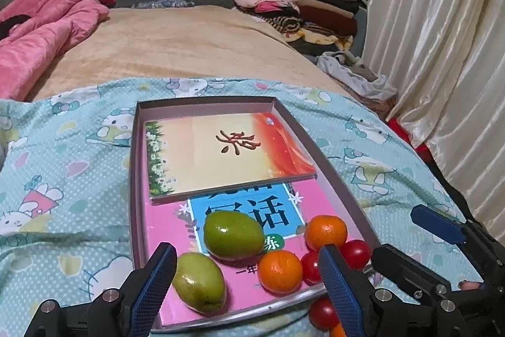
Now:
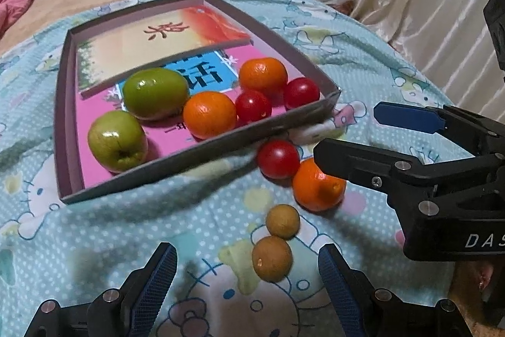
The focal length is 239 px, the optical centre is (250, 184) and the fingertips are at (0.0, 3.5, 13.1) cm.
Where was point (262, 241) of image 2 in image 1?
out of view
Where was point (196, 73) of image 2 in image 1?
[266, 209]
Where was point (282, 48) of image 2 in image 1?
[343, 196]
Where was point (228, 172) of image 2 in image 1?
[287, 323]
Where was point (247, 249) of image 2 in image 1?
out of view
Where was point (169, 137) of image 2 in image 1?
[240, 280]
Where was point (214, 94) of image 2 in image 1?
[288, 258]
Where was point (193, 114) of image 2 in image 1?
[269, 275]
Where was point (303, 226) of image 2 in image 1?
out of view
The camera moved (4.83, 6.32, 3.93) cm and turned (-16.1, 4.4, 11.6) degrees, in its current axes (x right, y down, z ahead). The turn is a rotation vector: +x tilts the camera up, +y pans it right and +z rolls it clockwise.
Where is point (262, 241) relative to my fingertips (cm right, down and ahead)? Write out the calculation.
In image 1: out of view, so can't triangulate
Estimated depth ≈ 14.4 cm
Right of the camera = (x − centre x) × depth ÷ focal length = (262 − 250) × 14.4 ÷ 239 = 0.7 cm
Down from the camera = (y − centre y) × depth ÷ focal length = (241 − 184) × 14.4 ÷ 239 = 3.4 cm
From the fingertips = (right, down, depth) − fingertips = (0.7, 3.4, 14.4) − (0.0, 3.5, 13.1) = (0.7, -0.1, 1.3) cm
Would the fingertips close on that exact spot? maybe
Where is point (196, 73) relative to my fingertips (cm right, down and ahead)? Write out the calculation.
In image 1: (266, 209)
Lens distortion: too large to triangulate
Estimated depth ≈ 21.5 cm
Right of the camera ≈ -5.3 cm
Down from the camera ≈ -11.0 cm
From the fingertips = (right, down, depth) − fingertips = (-5.3, -11.0, 21.5) − (0.0, 3.5, 13.1) = (-5.3, -14.5, 8.4) cm
Would the fingertips close on that exact spot? no
